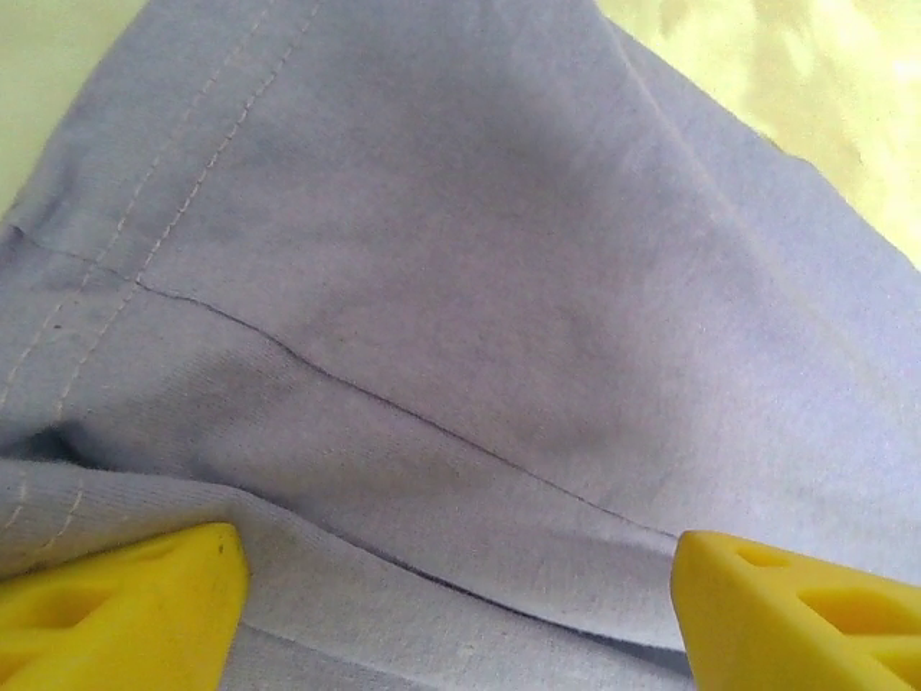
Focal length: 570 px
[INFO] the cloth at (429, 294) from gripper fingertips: 4.7 cm.
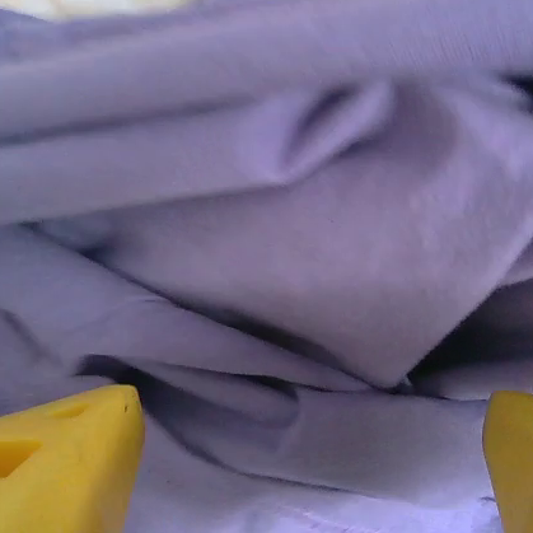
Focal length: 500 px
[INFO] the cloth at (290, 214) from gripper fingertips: 3.9 cm.
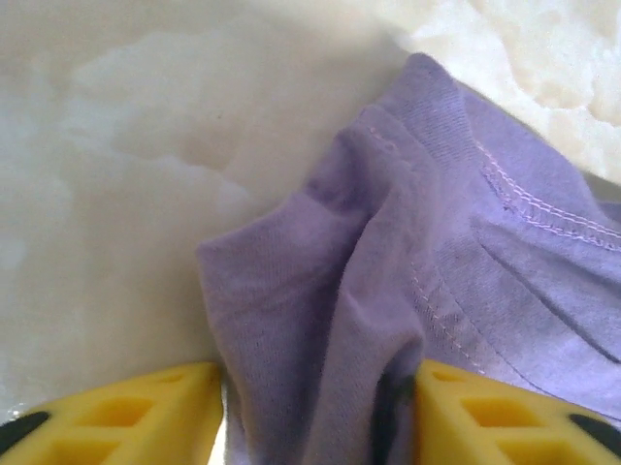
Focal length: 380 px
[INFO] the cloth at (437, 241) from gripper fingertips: 4.7 cm.
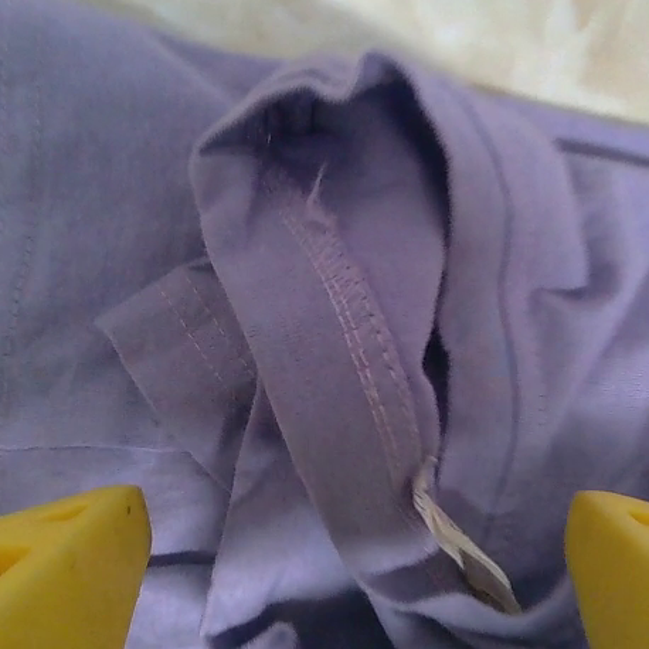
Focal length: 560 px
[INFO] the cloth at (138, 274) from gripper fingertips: 7.9 cm.
